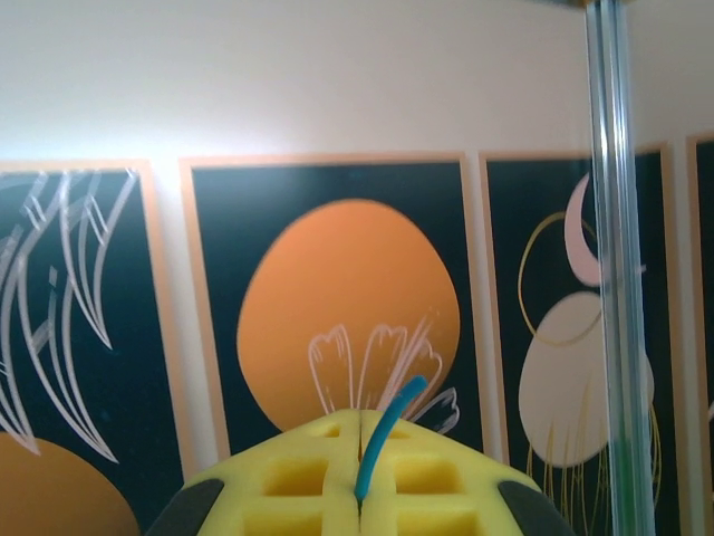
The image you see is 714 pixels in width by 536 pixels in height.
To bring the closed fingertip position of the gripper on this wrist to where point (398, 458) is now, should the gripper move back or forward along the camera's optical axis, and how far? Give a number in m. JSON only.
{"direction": "back", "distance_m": 0.021}

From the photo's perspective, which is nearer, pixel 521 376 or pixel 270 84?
pixel 270 84

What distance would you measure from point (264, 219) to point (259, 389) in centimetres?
16.2

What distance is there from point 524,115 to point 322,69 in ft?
0.94

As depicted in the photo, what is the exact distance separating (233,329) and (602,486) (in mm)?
631

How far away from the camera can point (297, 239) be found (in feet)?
1.43

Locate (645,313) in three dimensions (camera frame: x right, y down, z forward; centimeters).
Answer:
(42.6, 6.3, 64.2)

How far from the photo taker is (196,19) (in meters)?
0.39

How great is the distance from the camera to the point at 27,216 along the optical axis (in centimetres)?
33.5

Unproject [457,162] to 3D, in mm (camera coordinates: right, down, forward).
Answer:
(123, -129, 525)

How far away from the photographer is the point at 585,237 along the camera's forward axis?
0.64m

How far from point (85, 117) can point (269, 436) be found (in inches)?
12.70

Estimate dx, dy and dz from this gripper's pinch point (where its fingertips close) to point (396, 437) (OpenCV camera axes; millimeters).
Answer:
(7, -3, -10)

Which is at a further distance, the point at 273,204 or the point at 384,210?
the point at 384,210

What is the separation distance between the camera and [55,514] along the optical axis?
349 mm

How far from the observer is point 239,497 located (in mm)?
61

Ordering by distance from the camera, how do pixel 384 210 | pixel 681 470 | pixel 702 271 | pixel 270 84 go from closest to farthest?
pixel 270 84, pixel 384 210, pixel 702 271, pixel 681 470

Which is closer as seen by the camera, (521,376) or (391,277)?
(391,277)

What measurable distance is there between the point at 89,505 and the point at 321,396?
21.6 centimetres

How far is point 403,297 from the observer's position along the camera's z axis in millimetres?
496

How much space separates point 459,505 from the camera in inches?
2.37

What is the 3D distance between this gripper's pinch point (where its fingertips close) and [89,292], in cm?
34.0

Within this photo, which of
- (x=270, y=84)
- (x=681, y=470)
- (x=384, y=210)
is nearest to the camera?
(x=270, y=84)

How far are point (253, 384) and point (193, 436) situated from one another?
0.224 ft

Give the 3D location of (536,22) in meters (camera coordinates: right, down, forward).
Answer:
(0.240, -0.327, 0.578)

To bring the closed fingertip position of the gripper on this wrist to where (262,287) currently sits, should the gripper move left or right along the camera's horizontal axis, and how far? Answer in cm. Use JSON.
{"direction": "left", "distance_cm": 8.9}

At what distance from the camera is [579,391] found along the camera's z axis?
2.116 feet
